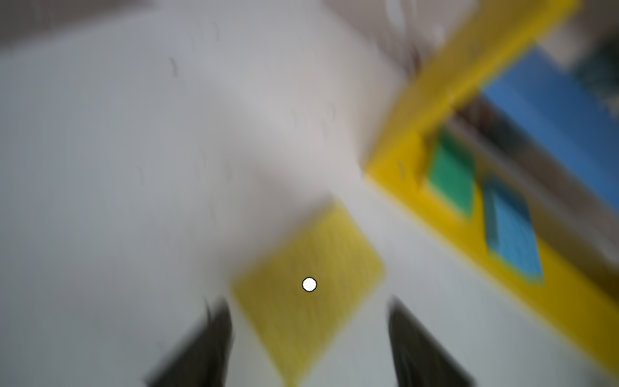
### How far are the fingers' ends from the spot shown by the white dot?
8.1 cm.

